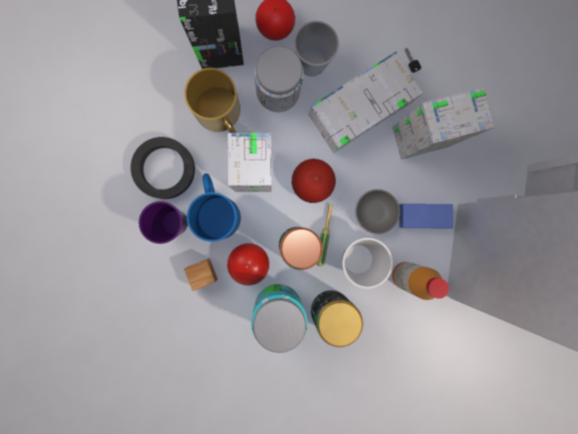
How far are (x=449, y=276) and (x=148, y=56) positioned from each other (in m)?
0.68

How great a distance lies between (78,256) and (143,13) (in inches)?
17.76

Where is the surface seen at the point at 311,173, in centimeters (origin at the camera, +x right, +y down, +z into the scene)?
(3.8, -7.2, 71.3)

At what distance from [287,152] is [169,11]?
1.084ft

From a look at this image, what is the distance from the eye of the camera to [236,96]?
691mm

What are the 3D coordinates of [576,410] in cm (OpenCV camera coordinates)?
(53.3, 35.8, 79.7)

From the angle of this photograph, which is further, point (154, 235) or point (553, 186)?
point (154, 235)

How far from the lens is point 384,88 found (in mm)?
730

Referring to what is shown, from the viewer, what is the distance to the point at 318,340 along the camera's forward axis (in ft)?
2.56

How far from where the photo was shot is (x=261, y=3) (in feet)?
2.40

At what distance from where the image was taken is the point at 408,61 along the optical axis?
79.4cm

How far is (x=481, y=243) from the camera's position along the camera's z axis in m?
0.69

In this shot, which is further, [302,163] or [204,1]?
[302,163]

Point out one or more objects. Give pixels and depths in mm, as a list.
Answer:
- block (201,274): 732 mm
- box (443,123): 630 mm
- cup (162,222): 764 mm

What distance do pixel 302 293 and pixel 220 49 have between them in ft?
1.44

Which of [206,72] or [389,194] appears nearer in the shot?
[206,72]

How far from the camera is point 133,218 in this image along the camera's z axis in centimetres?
77.0

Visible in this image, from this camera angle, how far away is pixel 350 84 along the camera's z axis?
72.8 centimetres
